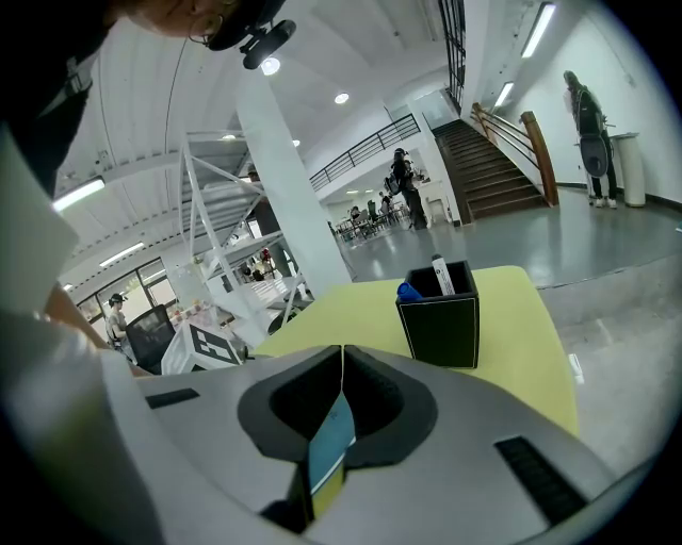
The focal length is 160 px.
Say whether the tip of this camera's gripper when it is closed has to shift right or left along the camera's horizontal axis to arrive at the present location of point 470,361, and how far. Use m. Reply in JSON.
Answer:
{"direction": "right", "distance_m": 0.163}

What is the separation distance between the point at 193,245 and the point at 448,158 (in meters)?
3.431

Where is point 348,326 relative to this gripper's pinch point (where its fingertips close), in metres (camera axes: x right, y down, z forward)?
(0.020, 0.090, 0.260)

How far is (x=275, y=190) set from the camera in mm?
979

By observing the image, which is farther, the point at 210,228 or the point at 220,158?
the point at 220,158

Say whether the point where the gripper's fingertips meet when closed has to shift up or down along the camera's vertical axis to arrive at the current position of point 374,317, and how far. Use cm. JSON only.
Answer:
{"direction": "down", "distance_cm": 6.7}

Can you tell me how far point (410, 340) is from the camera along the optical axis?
18.5 cm

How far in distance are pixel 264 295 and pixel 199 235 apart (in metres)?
1.080

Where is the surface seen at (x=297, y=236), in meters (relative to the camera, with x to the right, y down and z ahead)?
(-0.302, -0.193, 1.040)

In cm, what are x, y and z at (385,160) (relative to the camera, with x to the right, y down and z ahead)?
(141.1, -356.1, 476.4)

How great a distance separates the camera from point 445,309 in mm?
145

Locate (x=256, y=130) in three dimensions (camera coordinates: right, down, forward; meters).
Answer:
(-0.616, -0.962, 0.855)

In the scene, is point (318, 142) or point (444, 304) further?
point (318, 142)

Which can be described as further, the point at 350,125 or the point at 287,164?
the point at 350,125

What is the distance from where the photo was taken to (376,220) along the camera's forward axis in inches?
180.33

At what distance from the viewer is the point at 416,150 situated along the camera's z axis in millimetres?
4193

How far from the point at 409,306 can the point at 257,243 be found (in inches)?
44.91

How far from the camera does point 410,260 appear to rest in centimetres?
177.3

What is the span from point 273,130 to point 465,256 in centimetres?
189.2

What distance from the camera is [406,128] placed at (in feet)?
14.015

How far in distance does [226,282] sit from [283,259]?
142.78 inches

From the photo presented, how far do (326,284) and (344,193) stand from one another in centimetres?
505.9

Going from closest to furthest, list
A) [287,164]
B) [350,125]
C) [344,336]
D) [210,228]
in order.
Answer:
1. [344,336]
2. [210,228]
3. [287,164]
4. [350,125]

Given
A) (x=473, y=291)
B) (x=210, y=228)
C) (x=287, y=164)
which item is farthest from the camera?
(x=287, y=164)

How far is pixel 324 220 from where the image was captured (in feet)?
3.756

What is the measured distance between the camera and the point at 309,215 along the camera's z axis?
1.076 m

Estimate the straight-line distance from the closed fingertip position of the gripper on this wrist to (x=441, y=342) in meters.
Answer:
0.139
